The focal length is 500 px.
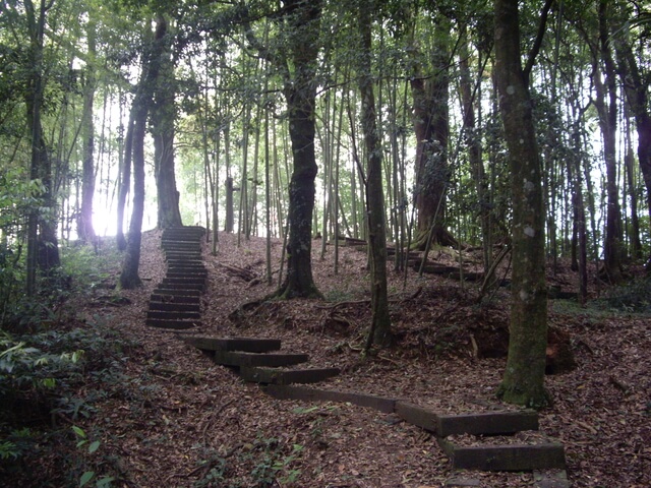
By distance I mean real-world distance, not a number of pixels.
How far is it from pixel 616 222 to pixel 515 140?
972 cm

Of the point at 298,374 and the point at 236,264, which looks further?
the point at 236,264

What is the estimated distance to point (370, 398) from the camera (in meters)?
4.98

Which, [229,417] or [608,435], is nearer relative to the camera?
[608,435]

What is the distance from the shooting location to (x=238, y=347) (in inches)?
267

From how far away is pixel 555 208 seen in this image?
12.6m

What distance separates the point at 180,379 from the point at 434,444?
3362 millimetres

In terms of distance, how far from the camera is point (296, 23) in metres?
7.43

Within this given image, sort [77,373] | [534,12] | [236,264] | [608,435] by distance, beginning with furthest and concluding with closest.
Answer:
[236,264]
[534,12]
[77,373]
[608,435]

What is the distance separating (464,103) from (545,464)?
10.0 meters

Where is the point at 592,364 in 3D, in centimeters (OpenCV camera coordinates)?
(314, 142, 589)

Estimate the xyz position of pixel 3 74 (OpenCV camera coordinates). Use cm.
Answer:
(-462, -243, 720)

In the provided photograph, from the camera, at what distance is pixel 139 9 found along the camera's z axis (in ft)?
31.5

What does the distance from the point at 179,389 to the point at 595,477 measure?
14.0ft

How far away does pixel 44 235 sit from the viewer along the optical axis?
856 centimetres

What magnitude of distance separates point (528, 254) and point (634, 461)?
175cm

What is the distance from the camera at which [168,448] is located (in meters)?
4.73

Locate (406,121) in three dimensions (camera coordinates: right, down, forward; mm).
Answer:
(1372, -2079, 8516)

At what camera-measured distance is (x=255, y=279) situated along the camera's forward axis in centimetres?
1191

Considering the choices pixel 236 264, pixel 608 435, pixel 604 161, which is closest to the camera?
pixel 608 435

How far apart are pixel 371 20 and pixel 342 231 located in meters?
14.7

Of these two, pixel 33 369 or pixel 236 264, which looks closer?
pixel 33 369

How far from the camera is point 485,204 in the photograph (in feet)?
24.0
